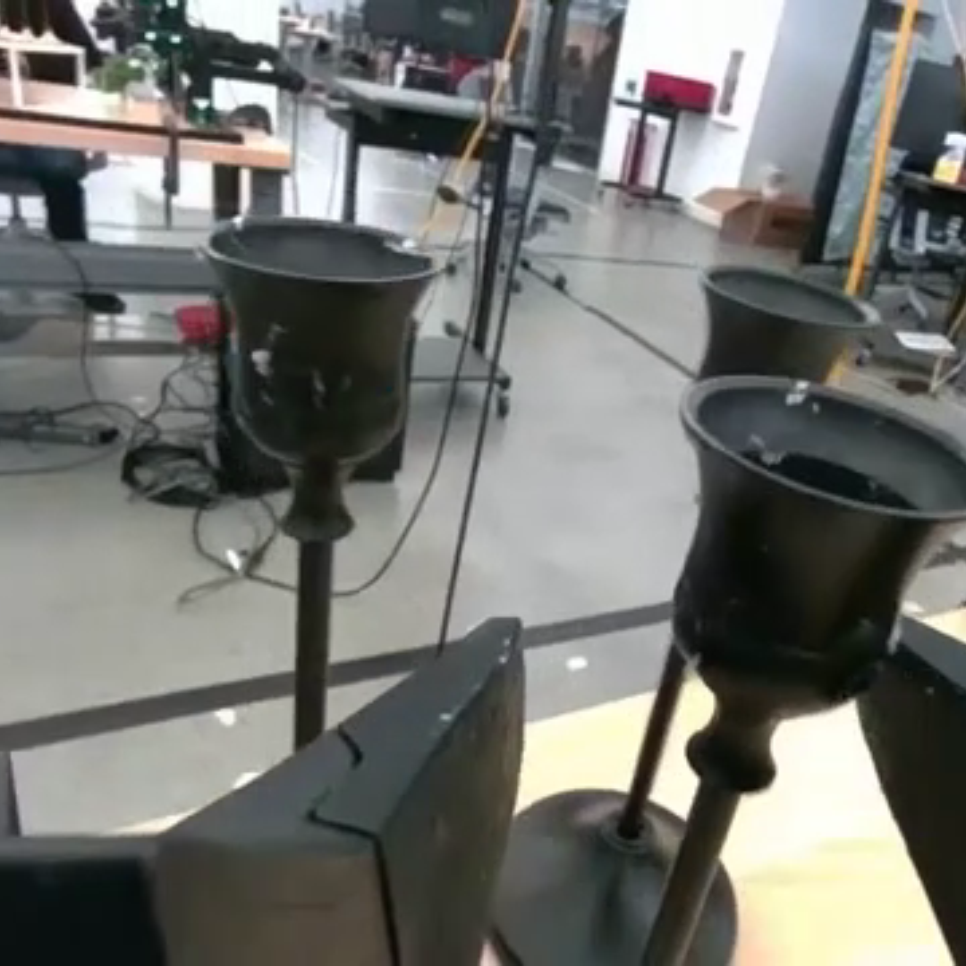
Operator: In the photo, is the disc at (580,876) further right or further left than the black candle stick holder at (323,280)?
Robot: Right
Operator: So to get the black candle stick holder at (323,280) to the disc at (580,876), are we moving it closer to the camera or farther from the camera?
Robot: Farther
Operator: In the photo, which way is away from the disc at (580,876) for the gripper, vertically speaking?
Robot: Up
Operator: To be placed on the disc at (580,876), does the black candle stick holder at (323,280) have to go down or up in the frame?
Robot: Down
